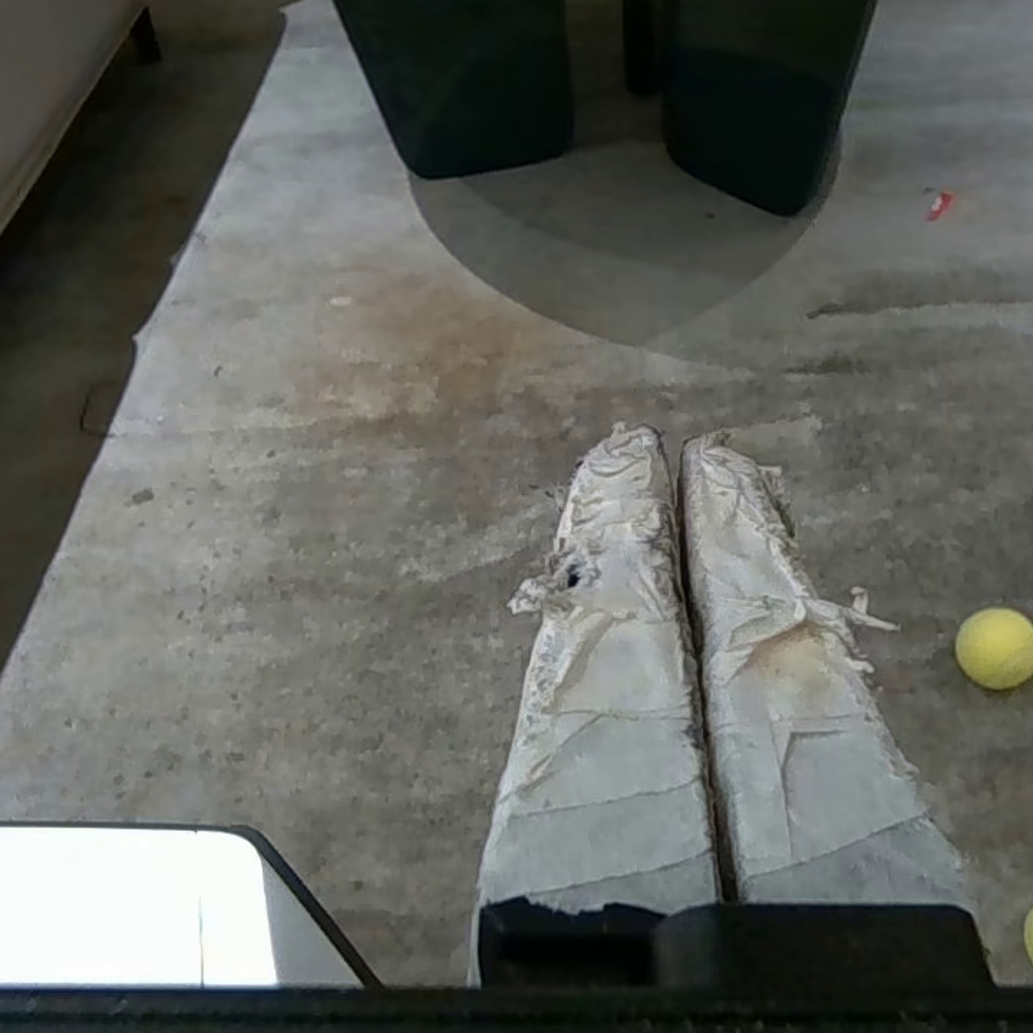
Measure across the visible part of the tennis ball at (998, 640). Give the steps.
True span ~ 6.7 cm
Opposite edges: (998, 607), (998, 689)
Span in pixels = 689 - 607 = 82 px
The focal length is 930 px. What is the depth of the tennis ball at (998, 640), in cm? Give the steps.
Distance = focal length * true span / span in pixels = 930 * 6.7 / 82 = 76.0 cm
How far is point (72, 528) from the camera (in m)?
0.929
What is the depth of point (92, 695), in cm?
81.6
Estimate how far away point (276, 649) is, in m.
0.830
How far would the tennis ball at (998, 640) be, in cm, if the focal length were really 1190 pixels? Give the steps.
Distance = focal length * true span / span in pixels = 1190 * 6.7 / 82 = 97.2 cm
